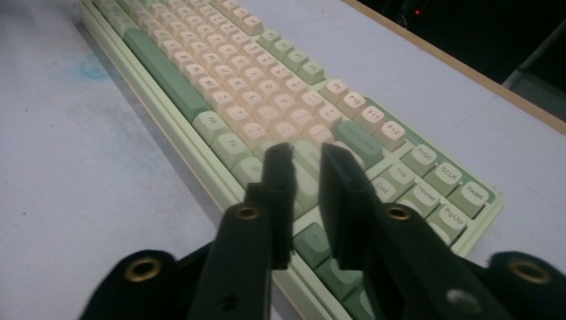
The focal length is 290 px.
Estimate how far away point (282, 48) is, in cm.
25.4
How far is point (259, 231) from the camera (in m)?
0.065
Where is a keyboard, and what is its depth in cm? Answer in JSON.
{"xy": [236, 92], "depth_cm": 21.3}
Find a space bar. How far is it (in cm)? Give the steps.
Location: (186, 96)
Edge pixels: (155, 80), (174, 65)
Apparent size = sqrt((174 - 155)^2 + (80 - 65)^2) = 24 px
True size: about 1.8 cm
Depth = focal length * true size / apparent size = 290 * 1.8 / 24 = 21.8 cm
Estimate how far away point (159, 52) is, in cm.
22.9
